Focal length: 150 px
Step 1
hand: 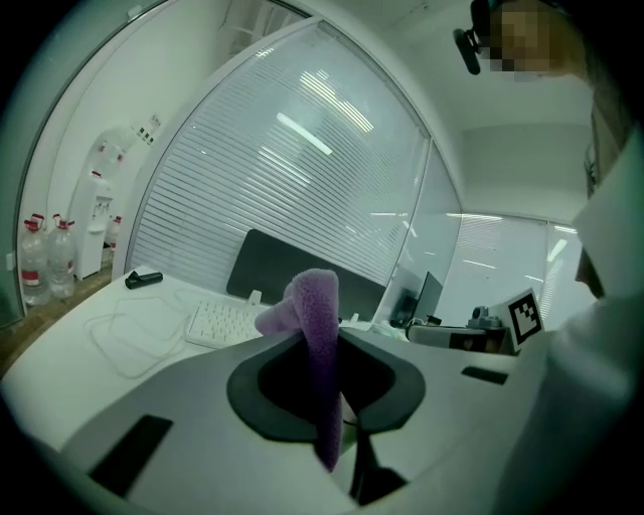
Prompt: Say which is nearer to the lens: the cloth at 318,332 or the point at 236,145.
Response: cloth at 318,332

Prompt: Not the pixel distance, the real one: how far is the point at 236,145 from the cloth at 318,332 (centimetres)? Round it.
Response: 61

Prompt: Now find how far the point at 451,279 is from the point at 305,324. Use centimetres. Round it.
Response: 221

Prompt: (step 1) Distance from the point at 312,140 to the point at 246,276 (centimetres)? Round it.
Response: 59

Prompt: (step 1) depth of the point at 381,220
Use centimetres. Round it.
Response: 82

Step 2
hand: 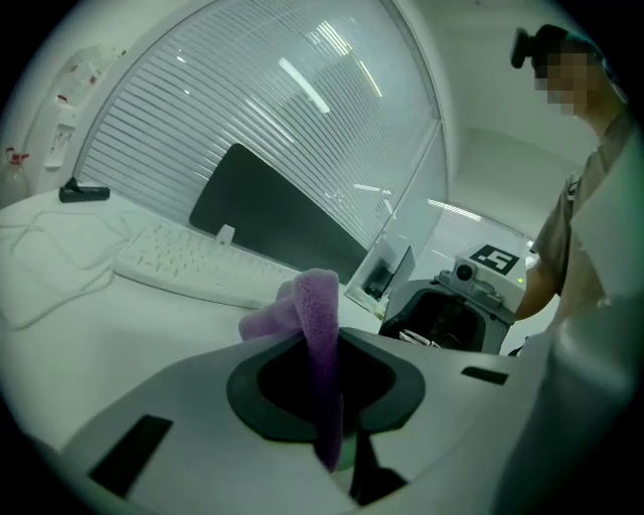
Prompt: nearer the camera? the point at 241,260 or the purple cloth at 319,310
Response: purple cloth at 319,310

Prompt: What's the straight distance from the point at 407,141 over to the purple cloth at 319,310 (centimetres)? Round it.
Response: 111

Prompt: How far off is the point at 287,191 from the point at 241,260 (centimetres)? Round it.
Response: 25

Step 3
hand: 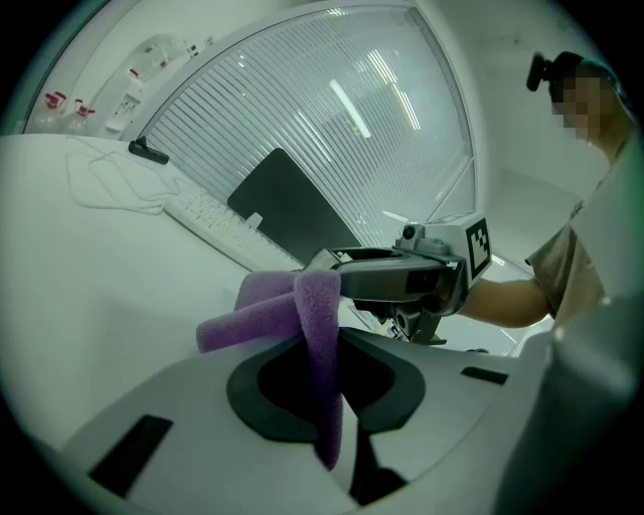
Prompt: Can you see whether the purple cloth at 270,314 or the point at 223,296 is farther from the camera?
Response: point at 223,296

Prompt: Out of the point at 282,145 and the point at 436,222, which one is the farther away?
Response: point at 282,145

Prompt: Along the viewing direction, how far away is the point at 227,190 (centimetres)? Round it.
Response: 42

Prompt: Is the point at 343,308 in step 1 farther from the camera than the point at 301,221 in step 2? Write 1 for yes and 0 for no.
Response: 1

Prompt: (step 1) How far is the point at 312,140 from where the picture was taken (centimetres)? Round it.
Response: 54

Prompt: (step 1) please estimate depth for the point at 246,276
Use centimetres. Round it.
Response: 48

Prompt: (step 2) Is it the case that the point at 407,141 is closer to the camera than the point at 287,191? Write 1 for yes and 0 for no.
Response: 0

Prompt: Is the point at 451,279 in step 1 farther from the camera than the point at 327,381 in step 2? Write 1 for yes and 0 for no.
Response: 1

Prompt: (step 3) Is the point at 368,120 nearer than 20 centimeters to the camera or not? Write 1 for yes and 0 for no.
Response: 0

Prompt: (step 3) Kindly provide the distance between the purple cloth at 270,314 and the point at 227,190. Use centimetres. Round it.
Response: 48

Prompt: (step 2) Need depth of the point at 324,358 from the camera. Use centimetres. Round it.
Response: 8

